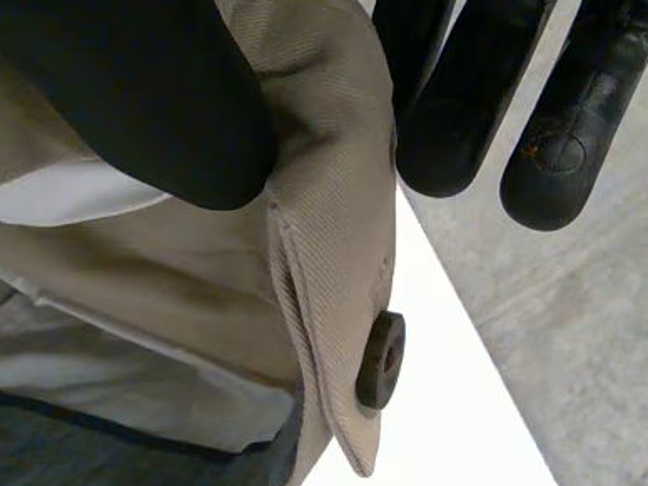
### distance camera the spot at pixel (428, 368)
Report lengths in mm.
545 mm.

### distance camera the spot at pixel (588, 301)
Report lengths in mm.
645 mm.

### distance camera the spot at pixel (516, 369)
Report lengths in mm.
675 mm.

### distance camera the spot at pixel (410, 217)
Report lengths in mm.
769 mm.

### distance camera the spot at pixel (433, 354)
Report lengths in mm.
573 mm.

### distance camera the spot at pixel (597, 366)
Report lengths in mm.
628 mm.

